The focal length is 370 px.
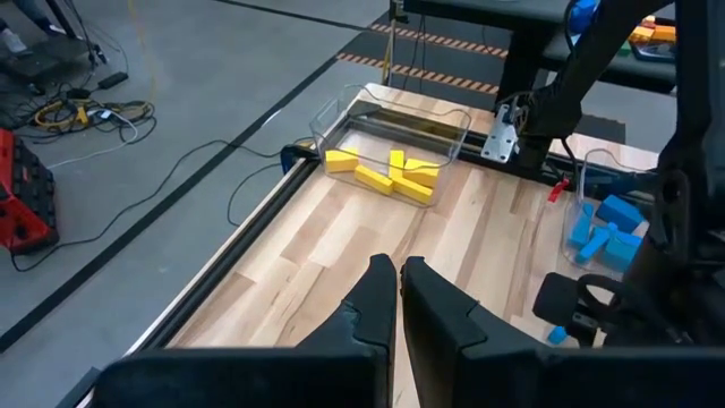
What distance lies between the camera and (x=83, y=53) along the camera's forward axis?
2.705 meters

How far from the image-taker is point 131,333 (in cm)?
139.4

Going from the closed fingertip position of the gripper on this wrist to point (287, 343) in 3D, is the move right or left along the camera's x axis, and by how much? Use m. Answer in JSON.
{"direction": "left", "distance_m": 0.115}

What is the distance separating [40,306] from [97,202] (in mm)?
576

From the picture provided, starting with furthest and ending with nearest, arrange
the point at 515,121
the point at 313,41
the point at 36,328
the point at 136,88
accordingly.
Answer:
the point at 313,41 → the point at 136,88 → the point at 36,328 → the point at 515,121

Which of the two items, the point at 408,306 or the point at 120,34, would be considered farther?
the point at 120,34

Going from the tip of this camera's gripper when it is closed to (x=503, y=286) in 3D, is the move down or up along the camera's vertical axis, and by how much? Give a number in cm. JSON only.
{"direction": "down", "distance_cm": 9.7}

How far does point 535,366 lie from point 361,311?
0.038 m

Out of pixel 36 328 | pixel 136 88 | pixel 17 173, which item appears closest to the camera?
pixel 36 328

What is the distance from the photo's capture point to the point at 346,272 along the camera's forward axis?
0.559m

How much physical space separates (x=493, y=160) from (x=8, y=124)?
302.2cm

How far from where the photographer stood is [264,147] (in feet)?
6.980

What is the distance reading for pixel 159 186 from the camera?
1.931 m

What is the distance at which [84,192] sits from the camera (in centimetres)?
190.6

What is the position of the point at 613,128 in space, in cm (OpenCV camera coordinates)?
(143.7, -45.7, 210.8)

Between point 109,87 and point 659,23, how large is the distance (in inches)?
122.65

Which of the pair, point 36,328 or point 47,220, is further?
point 47,220

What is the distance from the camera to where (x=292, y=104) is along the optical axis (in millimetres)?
2427

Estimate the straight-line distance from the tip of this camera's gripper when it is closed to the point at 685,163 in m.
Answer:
0.291

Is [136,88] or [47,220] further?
[136,88]

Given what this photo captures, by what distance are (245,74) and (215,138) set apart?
77.2 cm

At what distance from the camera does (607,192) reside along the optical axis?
0.626 metres

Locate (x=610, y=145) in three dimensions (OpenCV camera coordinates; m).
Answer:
(0.490, -0.124, 0.729)

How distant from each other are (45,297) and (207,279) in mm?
1472

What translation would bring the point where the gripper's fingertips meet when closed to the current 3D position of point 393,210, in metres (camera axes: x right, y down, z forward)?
(0.038, -0.014, 0.530)

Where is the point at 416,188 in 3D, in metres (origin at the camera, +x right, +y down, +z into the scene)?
(0.087, -0.032, 0.635)

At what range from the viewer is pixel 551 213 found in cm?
62.7
